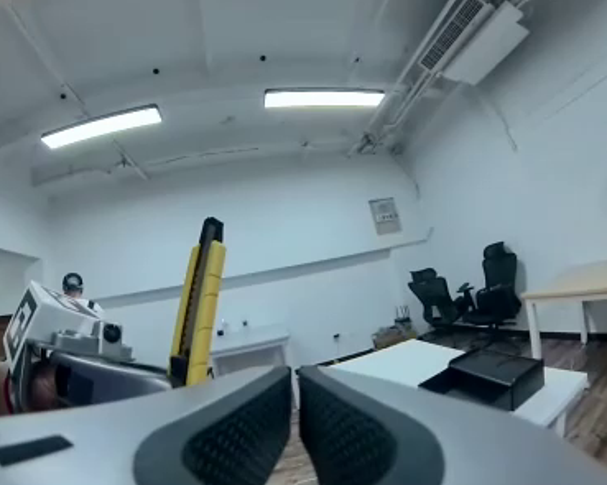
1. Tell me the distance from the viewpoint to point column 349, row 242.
It's roughly 345.6 centimeters from the lens.
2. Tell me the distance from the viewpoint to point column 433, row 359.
It's roughly 93.0 centimeters from the lens.
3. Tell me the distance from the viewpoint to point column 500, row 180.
It's roughly 232.3 centimeters from the lens.
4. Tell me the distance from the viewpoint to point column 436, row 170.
It's roughly 322.2 centimeters from the lens.
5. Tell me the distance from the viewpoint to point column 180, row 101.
It's roughly 210.9 centimeters from the lens.
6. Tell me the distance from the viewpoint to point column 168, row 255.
It's roughly 296.0 centimeters from the lens.
